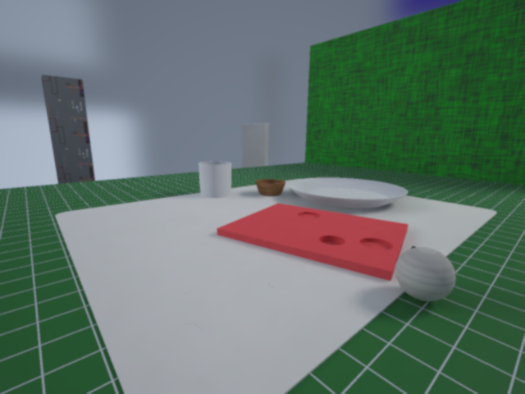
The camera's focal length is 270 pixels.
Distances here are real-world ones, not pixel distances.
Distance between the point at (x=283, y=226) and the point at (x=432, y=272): 7 inches
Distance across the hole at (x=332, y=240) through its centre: 1 inch
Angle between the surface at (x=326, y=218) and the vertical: 90 degrees
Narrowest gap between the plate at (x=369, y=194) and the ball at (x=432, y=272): 8 inches
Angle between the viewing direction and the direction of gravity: 77 degrees
